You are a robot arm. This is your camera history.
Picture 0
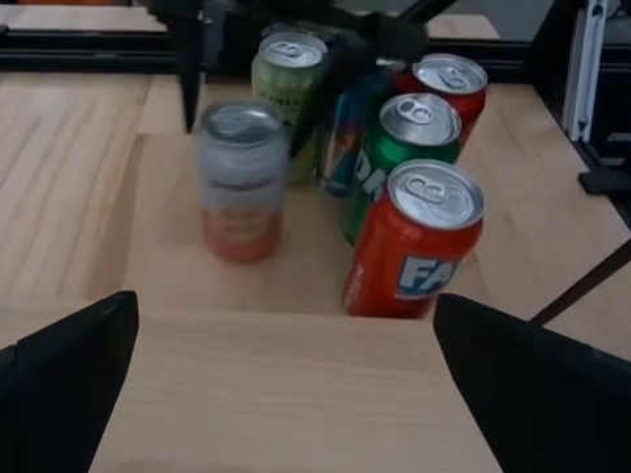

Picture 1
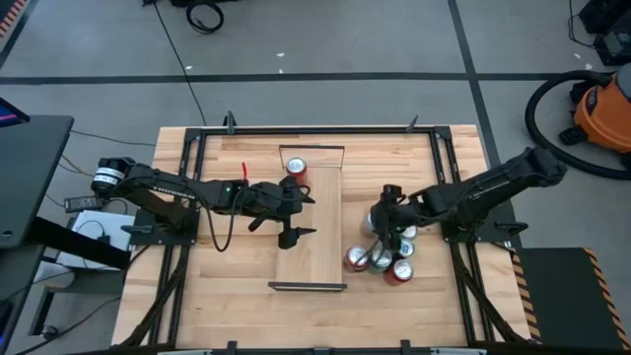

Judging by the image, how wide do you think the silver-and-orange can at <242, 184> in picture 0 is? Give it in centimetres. 5.9 cm
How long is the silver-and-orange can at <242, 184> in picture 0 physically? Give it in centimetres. 12.9 cm
